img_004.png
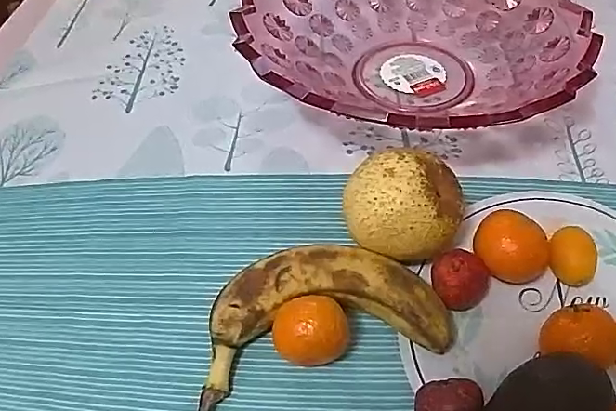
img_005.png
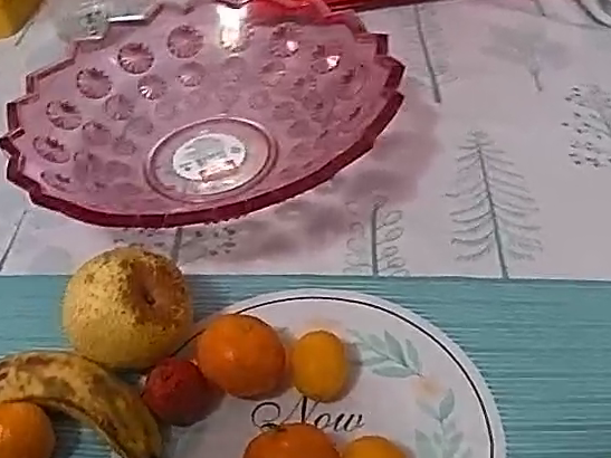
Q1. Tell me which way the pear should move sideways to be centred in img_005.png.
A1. Right.

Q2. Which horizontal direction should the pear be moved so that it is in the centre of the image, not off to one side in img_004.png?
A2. Left.

